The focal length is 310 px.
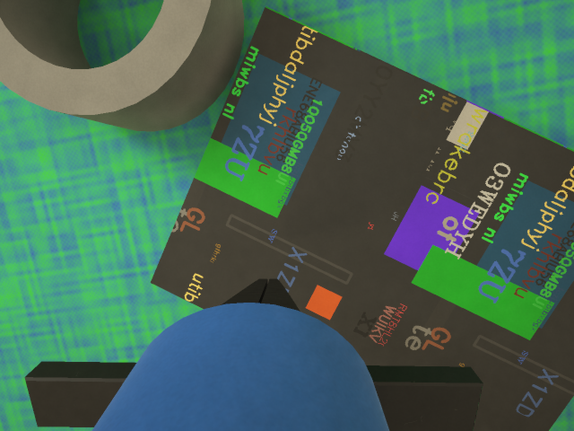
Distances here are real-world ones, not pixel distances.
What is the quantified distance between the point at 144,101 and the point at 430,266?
0.488 feet

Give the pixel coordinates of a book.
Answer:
[388, 220]

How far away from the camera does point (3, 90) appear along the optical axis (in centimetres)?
17.7

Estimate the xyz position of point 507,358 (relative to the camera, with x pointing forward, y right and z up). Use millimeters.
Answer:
(152, 109, -71)

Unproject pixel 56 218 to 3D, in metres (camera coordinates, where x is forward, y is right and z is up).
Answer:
(0.185, -0.140, -0.002)

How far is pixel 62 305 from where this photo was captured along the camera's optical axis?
192 millimetres

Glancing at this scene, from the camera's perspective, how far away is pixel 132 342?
0.628ft

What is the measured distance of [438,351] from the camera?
0.154 m

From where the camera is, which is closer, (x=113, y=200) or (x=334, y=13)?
(x=334, y=13)

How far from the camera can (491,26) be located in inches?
5.95

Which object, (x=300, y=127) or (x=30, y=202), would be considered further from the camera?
(x=30, y=202)

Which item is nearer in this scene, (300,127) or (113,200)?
(300,127)

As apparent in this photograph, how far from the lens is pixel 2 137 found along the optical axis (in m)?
0.181

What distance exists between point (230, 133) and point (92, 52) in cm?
9.8

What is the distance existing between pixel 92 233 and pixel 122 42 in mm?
111

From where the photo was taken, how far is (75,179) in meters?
0.181

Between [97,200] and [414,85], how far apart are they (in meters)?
0.183

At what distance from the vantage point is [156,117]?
0.480ft
